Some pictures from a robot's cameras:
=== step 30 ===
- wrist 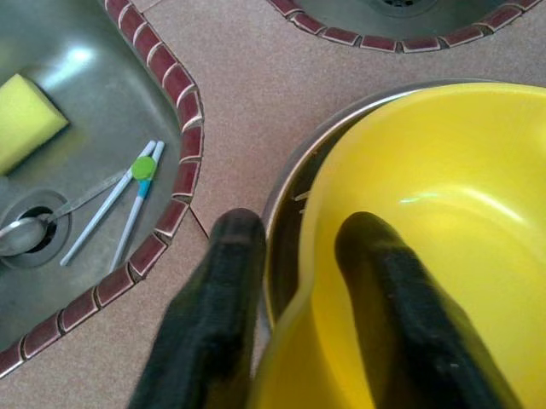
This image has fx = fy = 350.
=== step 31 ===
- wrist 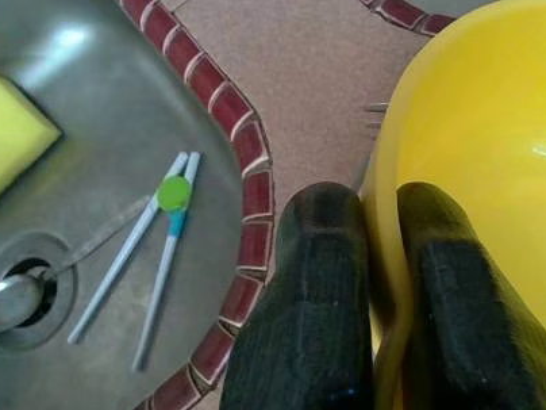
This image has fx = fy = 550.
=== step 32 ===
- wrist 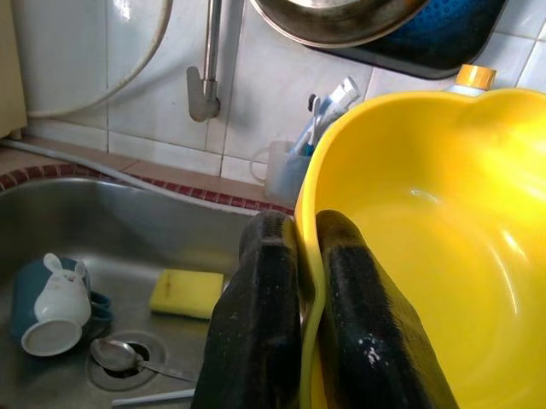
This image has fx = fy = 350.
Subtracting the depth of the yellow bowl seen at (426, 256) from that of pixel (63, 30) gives thirty-four centimetres.
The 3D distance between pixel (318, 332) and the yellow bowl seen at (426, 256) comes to ten centimetres.
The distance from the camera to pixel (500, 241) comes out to fifteen centimetres.
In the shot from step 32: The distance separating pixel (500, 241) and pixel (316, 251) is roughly twelve centimetres.
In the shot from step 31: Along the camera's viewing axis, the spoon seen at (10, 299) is forty-two centimetres out.
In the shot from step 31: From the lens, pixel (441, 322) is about six centimetres away.
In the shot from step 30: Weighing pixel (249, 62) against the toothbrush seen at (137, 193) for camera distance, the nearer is pixel (249, 62).
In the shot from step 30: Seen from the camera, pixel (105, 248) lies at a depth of thirty-three centimetres.
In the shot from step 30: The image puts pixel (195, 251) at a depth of fifteen centimetres.
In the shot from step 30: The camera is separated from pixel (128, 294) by fifteen centimetres.
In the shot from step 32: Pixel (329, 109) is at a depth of forty-two centimetres.
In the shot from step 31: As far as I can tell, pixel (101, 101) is forty-four centimetres from the camera.
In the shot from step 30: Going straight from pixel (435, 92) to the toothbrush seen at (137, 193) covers thirty centimetres.
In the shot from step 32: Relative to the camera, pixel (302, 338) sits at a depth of seven centimetres.
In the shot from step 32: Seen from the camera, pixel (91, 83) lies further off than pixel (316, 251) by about forty-four centimetres.
